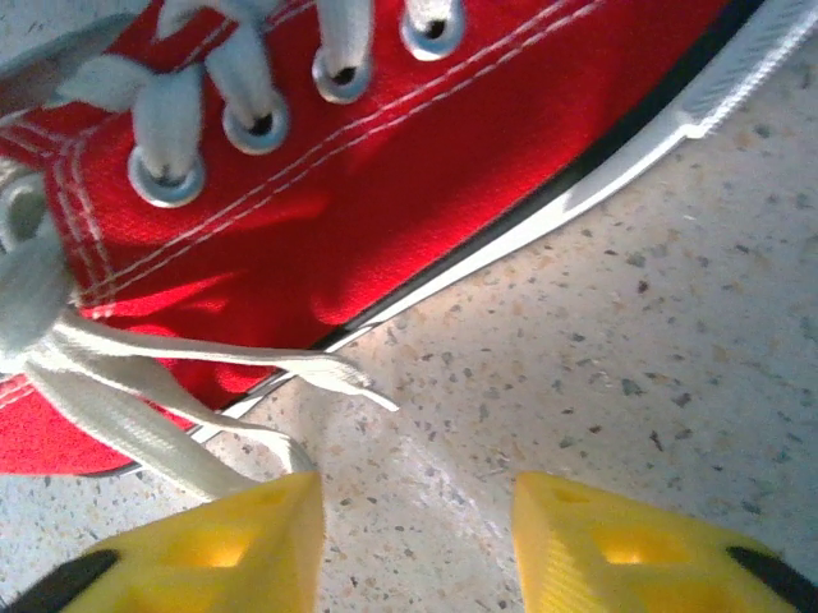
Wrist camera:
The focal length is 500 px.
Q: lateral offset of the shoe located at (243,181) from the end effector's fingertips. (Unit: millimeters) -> 27 to the left
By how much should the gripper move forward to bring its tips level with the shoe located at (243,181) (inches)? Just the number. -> 0.4
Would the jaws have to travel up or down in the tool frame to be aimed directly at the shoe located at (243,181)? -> up
